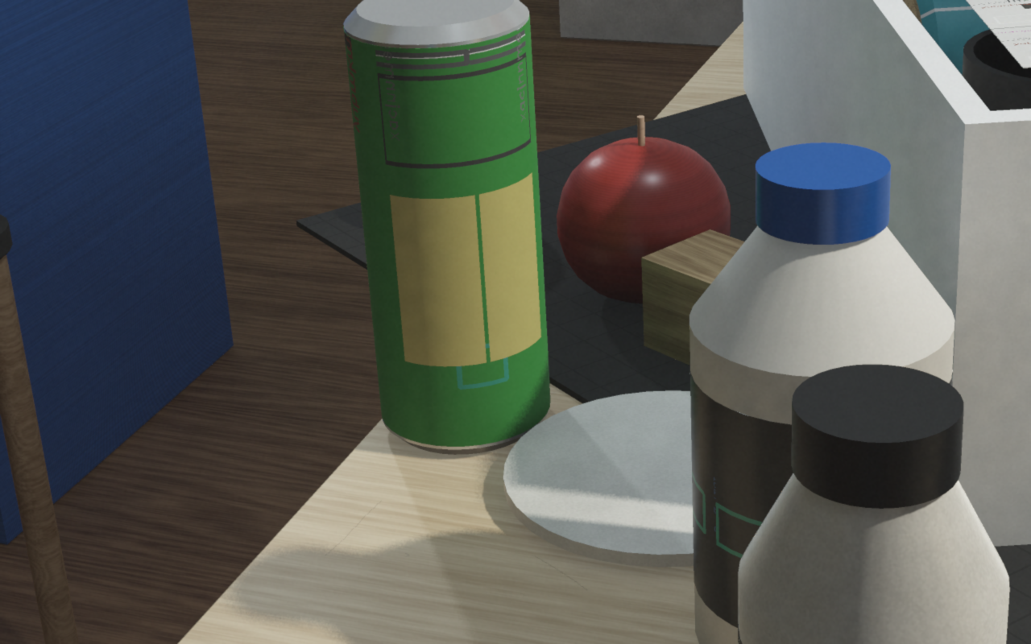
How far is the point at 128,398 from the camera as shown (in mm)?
2083

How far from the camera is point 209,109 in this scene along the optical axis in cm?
316.0

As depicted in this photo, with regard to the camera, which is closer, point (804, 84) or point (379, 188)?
point (379, 188)

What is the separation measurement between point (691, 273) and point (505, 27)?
4.66 inches

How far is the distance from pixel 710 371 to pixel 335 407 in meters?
1.734

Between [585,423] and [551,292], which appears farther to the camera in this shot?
[551,292]

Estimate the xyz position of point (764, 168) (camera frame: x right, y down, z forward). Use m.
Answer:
(0.056, -0.034, 0.418)

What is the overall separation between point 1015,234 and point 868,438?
0.161 m

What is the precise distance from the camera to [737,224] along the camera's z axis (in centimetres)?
71.2

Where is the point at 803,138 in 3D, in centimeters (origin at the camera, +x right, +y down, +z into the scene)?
(10.7, -6.8, 69.6)

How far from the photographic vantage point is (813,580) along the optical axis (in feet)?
1.080

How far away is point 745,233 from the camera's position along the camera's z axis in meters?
0.705

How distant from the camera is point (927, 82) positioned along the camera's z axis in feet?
1.593

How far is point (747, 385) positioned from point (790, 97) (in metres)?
0.326

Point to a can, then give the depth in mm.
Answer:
(451,218), 529 mm

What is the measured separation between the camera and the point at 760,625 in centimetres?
33.8

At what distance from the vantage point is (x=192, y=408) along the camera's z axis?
2157 mm

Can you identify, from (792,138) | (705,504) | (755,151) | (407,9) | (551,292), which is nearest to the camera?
(705,504)
